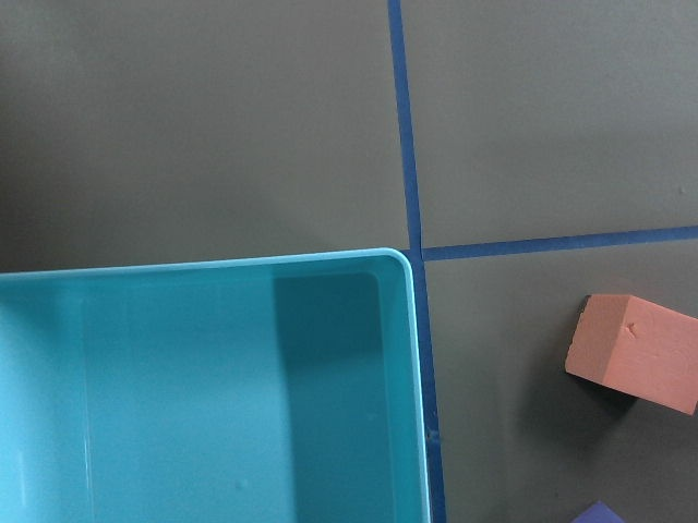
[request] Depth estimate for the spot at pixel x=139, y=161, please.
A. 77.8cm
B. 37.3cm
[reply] B
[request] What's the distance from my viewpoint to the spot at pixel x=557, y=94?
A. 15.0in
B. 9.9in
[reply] A
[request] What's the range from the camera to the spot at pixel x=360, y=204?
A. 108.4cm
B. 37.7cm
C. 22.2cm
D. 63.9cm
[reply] B
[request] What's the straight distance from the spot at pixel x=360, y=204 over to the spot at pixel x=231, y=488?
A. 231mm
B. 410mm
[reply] A
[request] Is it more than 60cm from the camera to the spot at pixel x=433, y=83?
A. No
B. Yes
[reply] A
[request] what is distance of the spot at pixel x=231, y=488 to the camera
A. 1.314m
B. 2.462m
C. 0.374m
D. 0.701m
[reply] C
